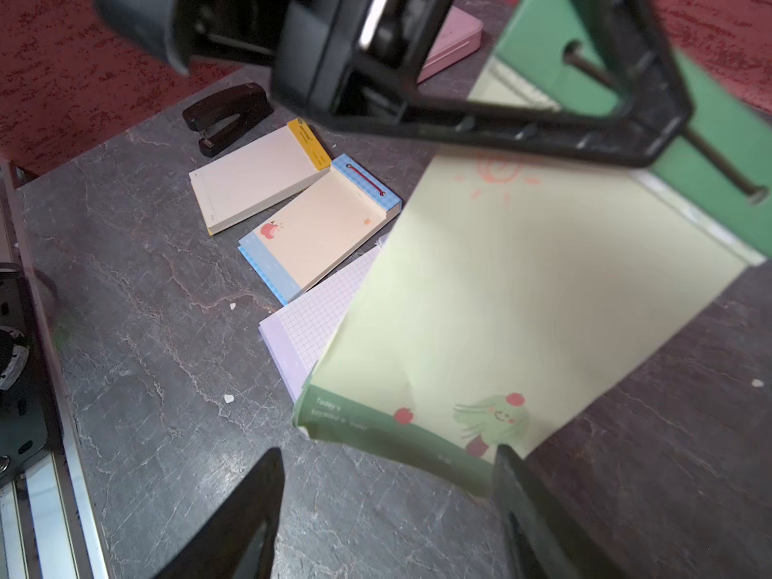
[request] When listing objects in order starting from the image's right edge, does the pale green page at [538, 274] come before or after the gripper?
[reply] Before.
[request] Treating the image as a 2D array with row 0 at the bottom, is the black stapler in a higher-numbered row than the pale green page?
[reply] Yes.
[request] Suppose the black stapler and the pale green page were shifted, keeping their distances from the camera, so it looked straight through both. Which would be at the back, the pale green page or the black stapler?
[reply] The black stapler.
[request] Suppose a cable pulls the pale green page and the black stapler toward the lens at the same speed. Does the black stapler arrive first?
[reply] No.
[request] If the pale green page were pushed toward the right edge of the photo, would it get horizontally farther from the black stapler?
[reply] Yes.
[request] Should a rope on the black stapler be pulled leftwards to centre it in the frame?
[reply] No.
